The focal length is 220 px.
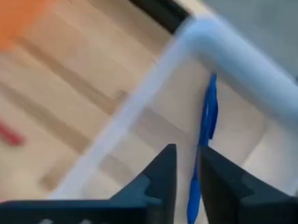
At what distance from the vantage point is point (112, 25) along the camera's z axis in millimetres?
214

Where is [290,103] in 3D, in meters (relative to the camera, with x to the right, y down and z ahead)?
(0.135, -0.008, 0.198)

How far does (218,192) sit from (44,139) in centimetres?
17.9

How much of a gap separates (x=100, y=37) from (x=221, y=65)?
4.65 inches

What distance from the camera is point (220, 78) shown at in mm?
209

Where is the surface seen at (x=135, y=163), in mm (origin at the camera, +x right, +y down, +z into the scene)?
(-12, 48, 206)

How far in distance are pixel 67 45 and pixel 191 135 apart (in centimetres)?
14.2

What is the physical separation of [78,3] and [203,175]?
0.659 feet

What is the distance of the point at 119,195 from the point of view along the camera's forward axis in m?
0.061

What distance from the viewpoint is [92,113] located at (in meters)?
0.209

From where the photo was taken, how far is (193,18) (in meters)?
0.196

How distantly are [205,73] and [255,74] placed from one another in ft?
0.163

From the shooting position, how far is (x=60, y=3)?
215 millimetres

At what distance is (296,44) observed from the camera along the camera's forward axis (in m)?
0.204

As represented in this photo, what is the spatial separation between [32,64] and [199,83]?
155 mm

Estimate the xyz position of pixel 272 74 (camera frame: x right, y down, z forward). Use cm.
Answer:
(12.2, -3.7, 20.7)

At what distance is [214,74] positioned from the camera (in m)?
0.208

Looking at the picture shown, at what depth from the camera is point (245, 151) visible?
0.667 feet
